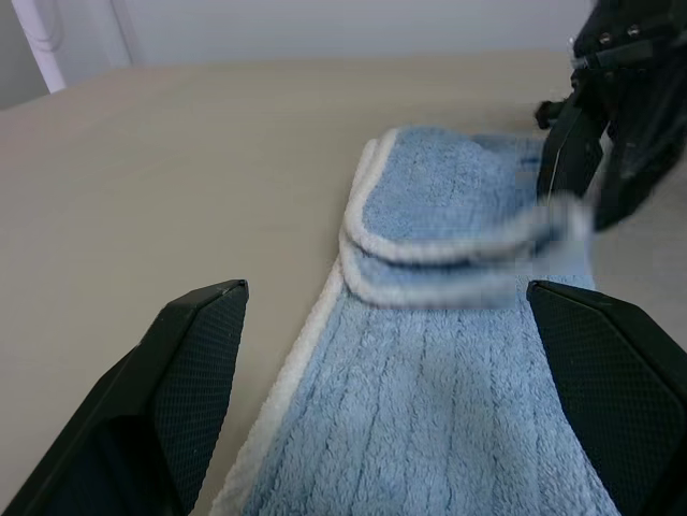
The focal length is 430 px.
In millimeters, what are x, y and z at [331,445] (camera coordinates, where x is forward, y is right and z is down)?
(124, -4, 55)

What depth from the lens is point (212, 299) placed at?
8.4cm

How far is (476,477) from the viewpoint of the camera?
114mm

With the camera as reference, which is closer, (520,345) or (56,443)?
(56,443)

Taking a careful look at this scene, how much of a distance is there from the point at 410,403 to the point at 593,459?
62 mm

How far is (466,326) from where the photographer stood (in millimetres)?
157

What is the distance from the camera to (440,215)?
0.671 feet

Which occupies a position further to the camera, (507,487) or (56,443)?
(507,487)

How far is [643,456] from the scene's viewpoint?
64mm

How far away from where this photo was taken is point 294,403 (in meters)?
0.14

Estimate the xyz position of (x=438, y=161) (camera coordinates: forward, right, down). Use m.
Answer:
(0.240, 0.053, -0.056)

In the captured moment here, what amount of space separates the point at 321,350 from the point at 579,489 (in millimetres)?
88

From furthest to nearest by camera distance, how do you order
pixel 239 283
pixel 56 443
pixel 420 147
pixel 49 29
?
pixel 49 29 > pixel 420 147 > pixel 239 283 > pixel 56 443

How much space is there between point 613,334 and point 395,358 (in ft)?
0.28

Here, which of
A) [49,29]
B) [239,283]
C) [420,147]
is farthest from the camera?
[49,29]

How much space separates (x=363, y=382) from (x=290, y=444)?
0.102ft

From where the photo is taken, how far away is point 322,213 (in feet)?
0.80

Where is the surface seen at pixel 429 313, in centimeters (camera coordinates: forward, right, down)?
(16.5, 3.3, 2.1)

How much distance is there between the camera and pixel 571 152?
17.7 centimetres

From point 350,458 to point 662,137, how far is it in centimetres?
15.8

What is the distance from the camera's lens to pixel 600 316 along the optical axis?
75 mm

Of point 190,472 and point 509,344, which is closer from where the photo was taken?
point 190,472
